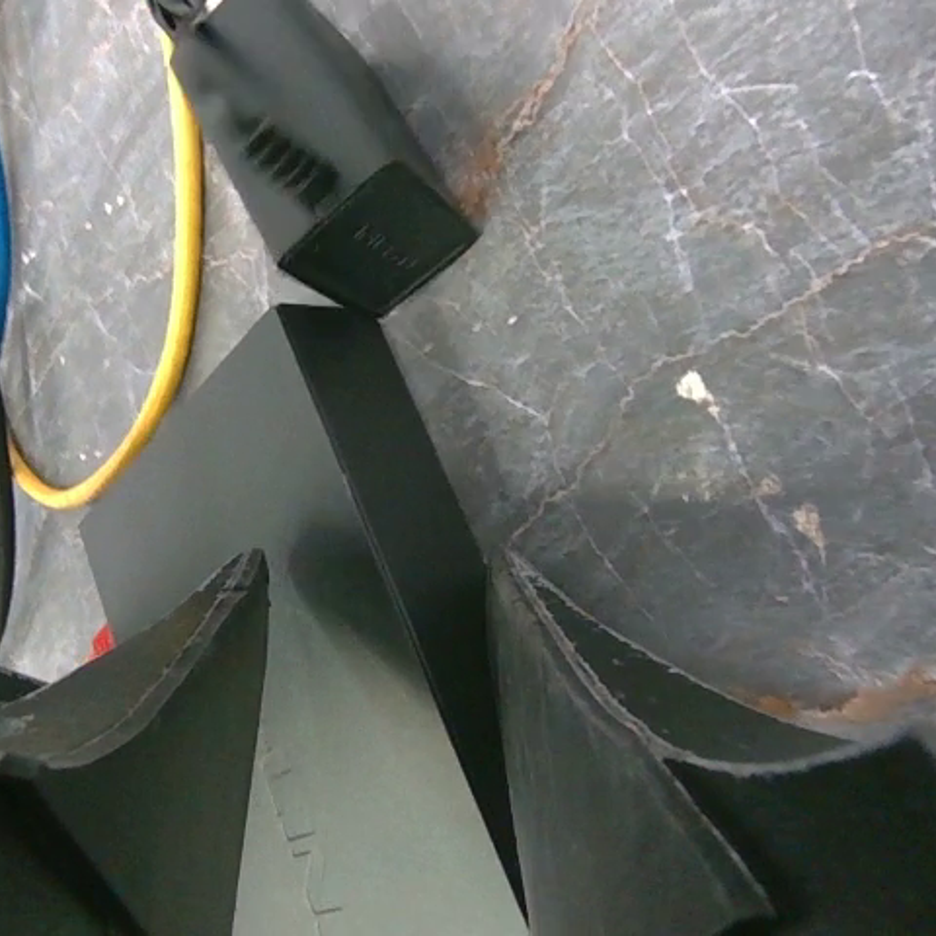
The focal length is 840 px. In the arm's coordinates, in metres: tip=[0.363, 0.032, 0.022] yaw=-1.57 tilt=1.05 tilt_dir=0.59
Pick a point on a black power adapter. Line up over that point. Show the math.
Black power adapter: at (336, 176)
Where the gripper would land: (379, 567)
Error right in the picture ≈ 0.002 m
Error up in the picture ≈ 0.065 m
Picture right, in the arm's axes = (cos(yaw), sin(yaw)) = (cos(-1.57), sin(-1.57)) = (0.001, -1.000)
Picture up, in the arm's axes = (-sin(yaw), cos(yaw)) = (1.000, 0.001)
Move = error right × picture right + error up × picture up = 0.002 × (0.001, -1.000) + 0.065 × (1.000, 0.001) = (0.065, -0.002) m
Goal = tip + move = (0.363, 0.032) + (0.065, -0.002) = (0.428, 0.030) m
Length of the move = √(0.065² + (-0.002)²) = 0.065 m
Lined up already (within 0.02 m)? 0.065 ≥ 0.02, so no
